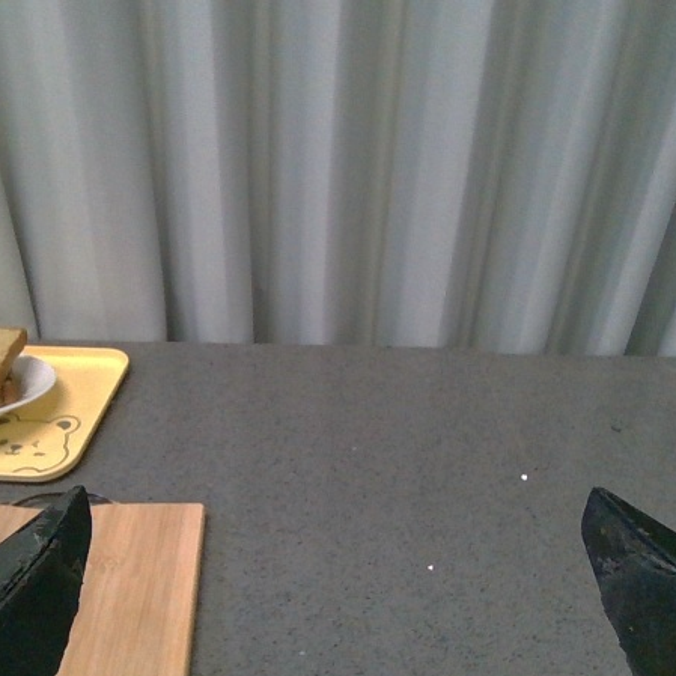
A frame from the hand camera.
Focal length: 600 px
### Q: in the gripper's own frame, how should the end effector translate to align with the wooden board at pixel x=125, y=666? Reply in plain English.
To line the gripper up with the wooden board at pixel x=125, y=666, it should move 97 mm left and 261 mm down.

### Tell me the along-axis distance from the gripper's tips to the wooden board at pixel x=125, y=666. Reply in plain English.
Projected onto the approach axis, the distance from the fingertips to the wooden board at pixel x=125, y=666 comes to 142 mm.

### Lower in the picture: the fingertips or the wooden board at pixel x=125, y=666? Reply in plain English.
In the picture, the wooden board at pixel x=125, y=666 appears lower than the fingertips.

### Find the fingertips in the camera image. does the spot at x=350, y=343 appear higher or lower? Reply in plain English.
The spot at x=350, y=343 is higher in the camera image.

